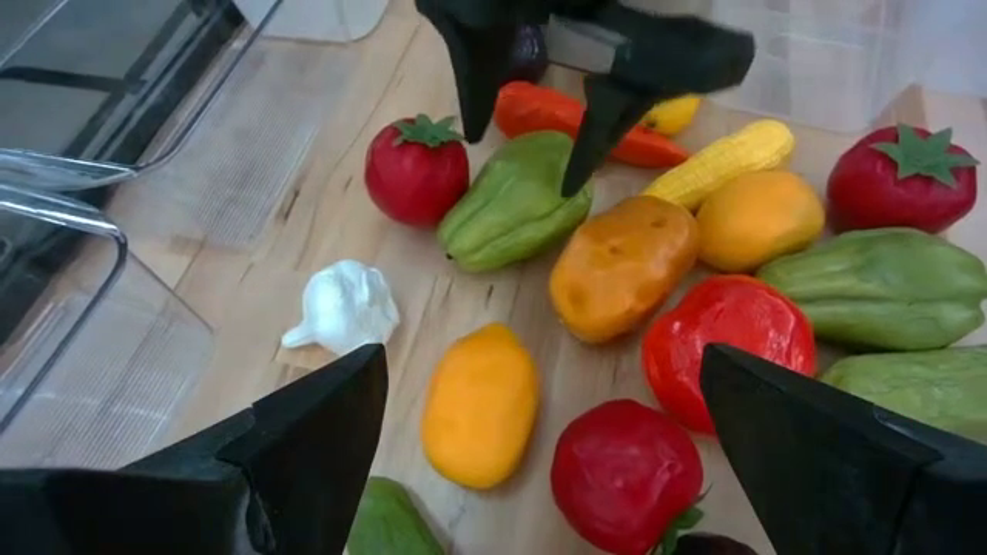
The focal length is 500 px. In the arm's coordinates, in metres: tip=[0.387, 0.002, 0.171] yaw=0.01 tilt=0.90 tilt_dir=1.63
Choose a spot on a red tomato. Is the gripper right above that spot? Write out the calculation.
Red tomato: pixel (625, 463)
Spot straight below the gripper: (539, 494)
Gap right in the image ≈ 0.035 m
Gap up in the image ≈ 0.003 m
Image right, in the arm's axes = (cos(yaw), sin(yaw)) = (cos(0.01), sin(0.01)) = (1.000, 0.010)
Image up, in the arm's axes = (-sin(yaw), cos(yaw)) = (-0.010, 1.000)
Move = gap right × image right + gap up × image up = 0.035 × (1.000, 0.010) + 0.003 × (-0.010, 1.000) = (0.035, 0.003) m
Target = tip + move = (0.387, 0.002) + (0.035, 0.003) = (0.422, 0.005) m
Distance to move = √(0.035² + 0.003²) = 0.035 m
Lined up (within 0.02 m)? 0.035 ≥ 0.02, so no
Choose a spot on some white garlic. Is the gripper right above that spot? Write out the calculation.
White garlic: pixel (350, 318)
Spot straight below the gripper: (539, 494)
Gap right in the image ≈ -0.098 m
Gap up in the image ≈ 0.081 m
Image right, in the arm's axes = (cos(yaw), sin(yaw)) = (cos(0.01), sin(0.01)) = (1.000, 0.010)
Image up, in the arm's axes = (-sin(yaw), cos(yaw)) = (-0.010, 1.000)
Move = gap right × image right + gap up × image up = -0.098 × (1.000, 0.010) + 0.081 × (-0.010, 1.000) = (-0.099, 0.080) m
Target = tip + move = (0.387, 0.002) + (-0.099, 0.080) = (0.288, 0.082) m
Distance to move = √((-0.099)² + 0.080²) = 0.127 m
Lined up (within 0.02 m)? 0.127 ≥ 0.02, so no
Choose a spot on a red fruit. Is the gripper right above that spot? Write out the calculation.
Red fruit: pixel (417, 171)
Spot straight below the gripper: (539, 494)
Gap right in the image ≈ -0.066 m
Gap up in the image ≈ 0.168 m
Image right, in the arm's axes = (cos(yaw), sin(yaw)) = (cos(0.01), sin(0.01)) = (1.000, 0.010)
Image up, in the arm's axes = (-sin(yaw), cos(yaw)) = (-0.010, 1.000)
Move = gap right × image right + gap up × image up = -0.066 × (1.000, 0.010) + 0.168 × (-0.010, 1.000) = (-0.068, 0.167) m
Target = tip + move = (0.387, 0.002) + (-0.068, 0.167) = (0.319, 0.169) m
Distance to move = √((-0.068)² + 0.167²) = 0.180 m
Lined up (within 0.02 m)? 0.180 ≥ 0.02, so no
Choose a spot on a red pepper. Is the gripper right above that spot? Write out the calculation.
Red pepper: pixel (535, 108)
Spot straight below the gripper: (539, 494)
Gap right in the image ≈ 0.006 m
Gap up in the image ≈ 0.241 m
Image right, in the arm's axes = (cos(yaw), sin(yaw)) = (cos(0.01), sin(0.01)) = (1.000, 0.010)
Image up, in the arm's axes = (-sin(yaw), cos(yaw)) = (-0.010, 1.000)
Move = gap right × image right + gap up × image up = 0.006 × (1.000, 0.010) + 0.241 × (-0.010, 1.000) = (0.004, 0.241) m
Target = tip + move = (0.387, 0.002) + (0.004, 0.241) = (0.391, 0.243) m
Distance to move = √(0.004² + 0.241²) = 0.241 m
Lined up (within 0.02 m)? 0.241 ≥ 0.02, so no
